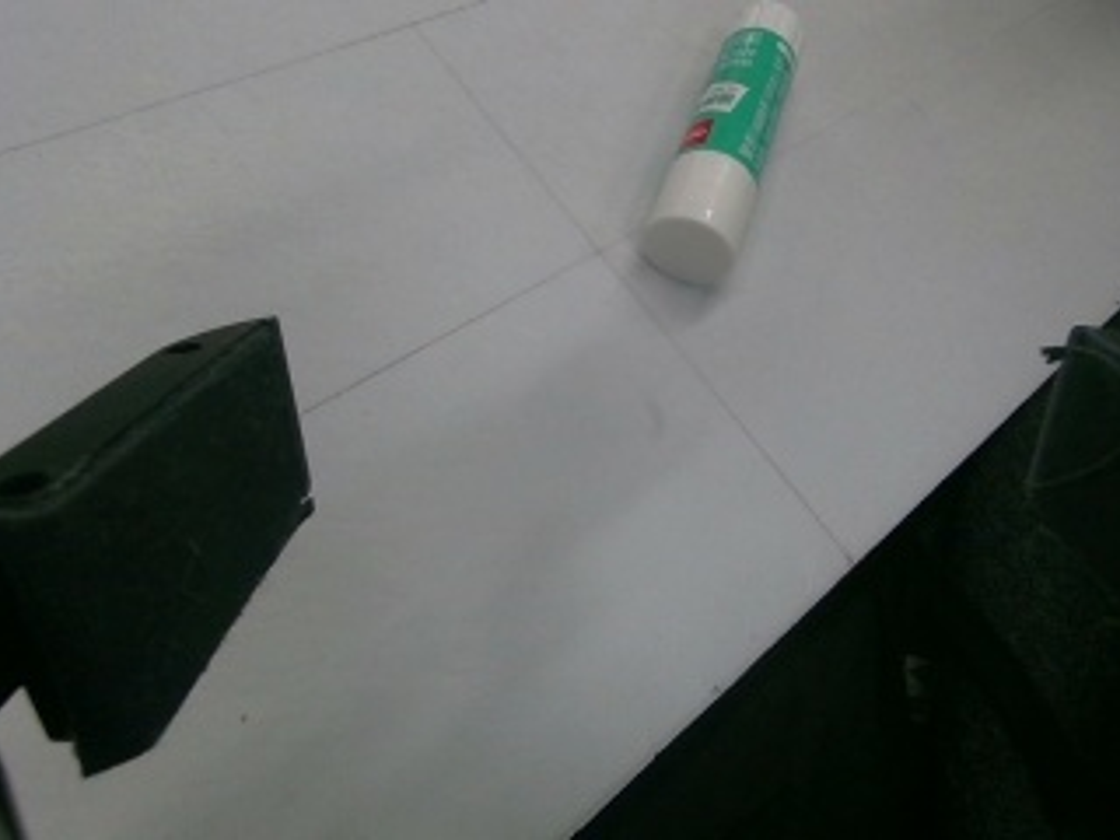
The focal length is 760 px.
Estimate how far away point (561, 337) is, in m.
0.197
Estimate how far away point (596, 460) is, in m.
0.186
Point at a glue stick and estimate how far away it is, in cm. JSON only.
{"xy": [694, 225], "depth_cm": 19.6}
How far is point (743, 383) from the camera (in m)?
0.207
